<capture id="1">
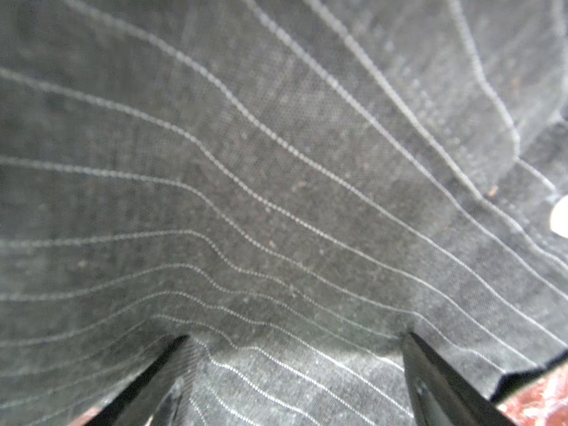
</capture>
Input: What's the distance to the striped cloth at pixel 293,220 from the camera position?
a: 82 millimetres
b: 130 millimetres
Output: a: 82 millimetres
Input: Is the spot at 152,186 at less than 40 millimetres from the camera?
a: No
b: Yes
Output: a: No
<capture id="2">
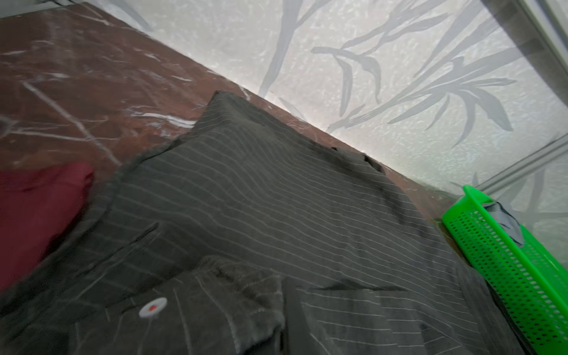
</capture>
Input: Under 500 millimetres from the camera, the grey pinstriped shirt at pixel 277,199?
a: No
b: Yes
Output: b: Yes
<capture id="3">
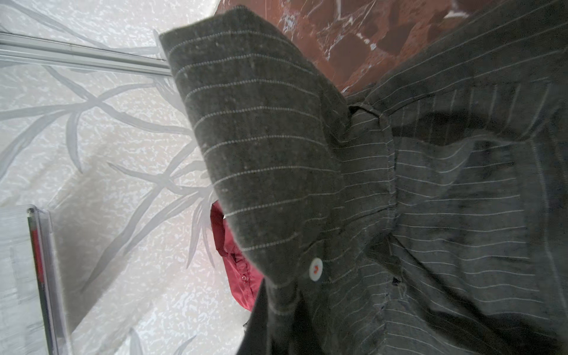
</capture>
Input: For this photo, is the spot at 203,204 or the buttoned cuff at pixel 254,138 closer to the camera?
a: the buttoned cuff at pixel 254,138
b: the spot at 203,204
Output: a: the buttoned cuff at pixel 254,138
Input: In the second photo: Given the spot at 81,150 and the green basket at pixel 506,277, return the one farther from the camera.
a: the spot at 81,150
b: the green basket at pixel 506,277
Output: b: the green basket at pixel 506,277
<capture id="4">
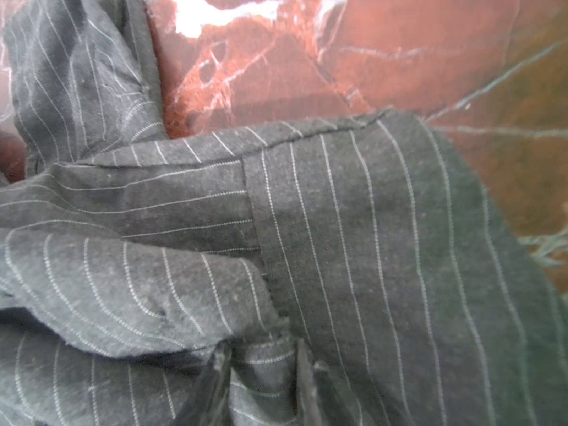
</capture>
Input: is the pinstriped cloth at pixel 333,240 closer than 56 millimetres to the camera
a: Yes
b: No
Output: b: No
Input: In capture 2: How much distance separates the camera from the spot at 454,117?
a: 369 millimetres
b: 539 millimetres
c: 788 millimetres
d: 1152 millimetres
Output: b: 539 millimetres
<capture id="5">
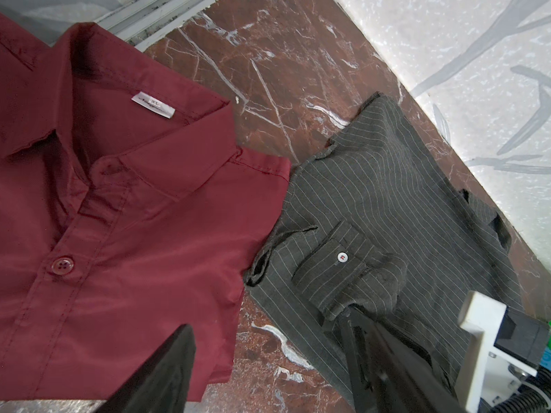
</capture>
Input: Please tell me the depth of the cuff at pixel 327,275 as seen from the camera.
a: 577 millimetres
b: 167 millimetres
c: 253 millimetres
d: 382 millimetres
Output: c: 253 millimetres
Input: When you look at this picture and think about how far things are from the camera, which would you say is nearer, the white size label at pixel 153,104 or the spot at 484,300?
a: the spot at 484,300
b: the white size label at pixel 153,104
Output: a: the spot at 484,300
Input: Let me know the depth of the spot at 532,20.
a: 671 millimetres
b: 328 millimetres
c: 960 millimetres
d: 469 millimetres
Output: b: 328 millimetres
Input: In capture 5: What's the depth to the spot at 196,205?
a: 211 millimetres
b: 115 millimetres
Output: a: 211 millimetres
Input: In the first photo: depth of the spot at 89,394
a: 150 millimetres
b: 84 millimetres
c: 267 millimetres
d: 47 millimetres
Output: b: 84 millimetres
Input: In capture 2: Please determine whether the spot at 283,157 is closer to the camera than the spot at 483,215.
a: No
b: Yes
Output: b: Yes
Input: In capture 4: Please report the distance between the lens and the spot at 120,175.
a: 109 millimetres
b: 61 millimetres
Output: a: 109 millimetres
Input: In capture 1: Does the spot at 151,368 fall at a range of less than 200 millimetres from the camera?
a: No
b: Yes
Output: b: Yes
